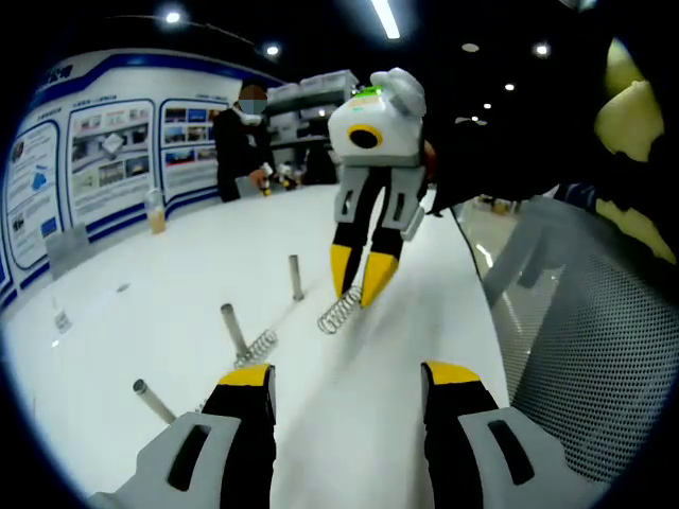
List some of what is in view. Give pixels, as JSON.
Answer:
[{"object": "mesh seat", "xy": [594, 350]}]

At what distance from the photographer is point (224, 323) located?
0.743 feet

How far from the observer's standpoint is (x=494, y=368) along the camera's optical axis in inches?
6.28

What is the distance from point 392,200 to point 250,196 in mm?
1315

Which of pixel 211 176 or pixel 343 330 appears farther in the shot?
pixel 211 176

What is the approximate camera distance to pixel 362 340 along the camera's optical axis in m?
0.211

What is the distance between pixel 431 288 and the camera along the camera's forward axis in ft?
0.971

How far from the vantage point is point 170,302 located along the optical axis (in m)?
0.255

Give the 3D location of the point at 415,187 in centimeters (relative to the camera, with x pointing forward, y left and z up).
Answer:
(17.6, -5.9, 6.2)

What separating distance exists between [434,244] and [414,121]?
1.132ft

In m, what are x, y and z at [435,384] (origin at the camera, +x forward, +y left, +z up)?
(0.078, -0.038, -0.052)

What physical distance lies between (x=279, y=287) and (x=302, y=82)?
2.645m

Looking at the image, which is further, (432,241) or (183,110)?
(183,110)

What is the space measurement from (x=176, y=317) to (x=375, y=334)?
9.84 inches

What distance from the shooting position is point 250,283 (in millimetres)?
314

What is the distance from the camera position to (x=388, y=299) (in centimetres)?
27.7

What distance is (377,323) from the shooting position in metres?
0.235

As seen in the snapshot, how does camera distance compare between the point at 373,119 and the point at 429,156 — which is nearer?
the point at 373,119
